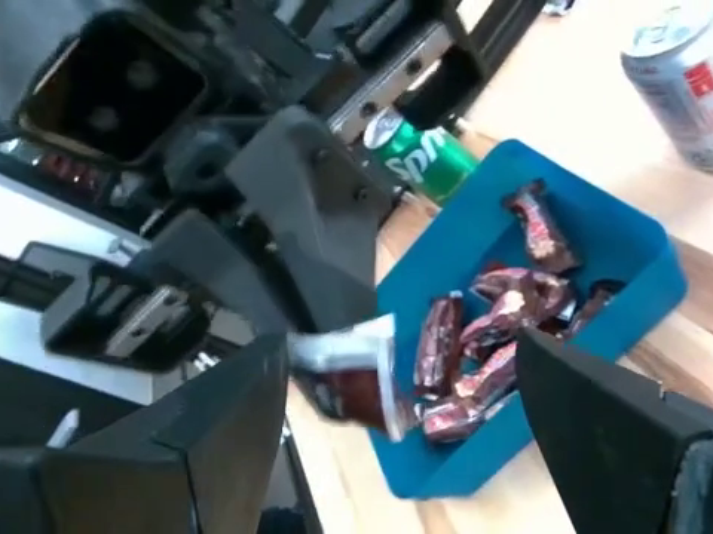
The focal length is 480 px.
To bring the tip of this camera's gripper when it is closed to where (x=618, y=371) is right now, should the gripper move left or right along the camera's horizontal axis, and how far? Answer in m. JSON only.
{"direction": "right", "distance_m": 0.033}

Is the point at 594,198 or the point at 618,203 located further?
the point at 594,198

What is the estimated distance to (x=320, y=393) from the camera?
0.420 ft

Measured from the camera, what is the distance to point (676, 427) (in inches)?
2.42

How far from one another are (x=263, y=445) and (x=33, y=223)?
3742 millimetres

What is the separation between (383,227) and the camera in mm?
620

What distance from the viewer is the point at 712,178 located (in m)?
0.334

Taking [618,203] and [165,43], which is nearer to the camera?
[165,43]

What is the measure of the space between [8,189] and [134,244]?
83.0 centimetres

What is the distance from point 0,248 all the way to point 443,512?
351.7 centimetres

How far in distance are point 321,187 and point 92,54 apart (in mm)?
72

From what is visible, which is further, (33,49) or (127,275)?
(127,275)

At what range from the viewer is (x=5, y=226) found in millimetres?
3060

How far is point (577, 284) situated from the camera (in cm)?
37.4

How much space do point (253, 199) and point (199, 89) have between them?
4.1 cm

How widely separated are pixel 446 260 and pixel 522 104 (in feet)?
0.674

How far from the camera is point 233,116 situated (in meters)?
0.161

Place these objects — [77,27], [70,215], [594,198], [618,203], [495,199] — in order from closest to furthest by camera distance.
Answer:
1. [77,27]
2. [618,203]
3. [594,198]
4. [495,199]
5. [70,215]

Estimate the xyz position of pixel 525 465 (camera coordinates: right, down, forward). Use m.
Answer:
(0.124, 0.146, 0.351)

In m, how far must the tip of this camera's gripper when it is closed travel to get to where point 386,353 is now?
0.018

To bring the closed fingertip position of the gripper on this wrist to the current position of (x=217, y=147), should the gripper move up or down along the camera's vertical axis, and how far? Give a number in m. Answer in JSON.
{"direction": "up", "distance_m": 0.058}

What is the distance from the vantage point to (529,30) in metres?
0.565

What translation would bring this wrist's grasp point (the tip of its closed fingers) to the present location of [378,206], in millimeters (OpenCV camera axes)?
(-4, -40, 61)

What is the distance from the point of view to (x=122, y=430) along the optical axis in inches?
2.49

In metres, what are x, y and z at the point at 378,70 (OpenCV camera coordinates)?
(0.007, -0.065, 0.159)

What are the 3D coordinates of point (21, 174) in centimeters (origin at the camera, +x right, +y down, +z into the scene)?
(-220.7, -61.2, 317.7)

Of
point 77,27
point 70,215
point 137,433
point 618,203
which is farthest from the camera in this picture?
point 70,215
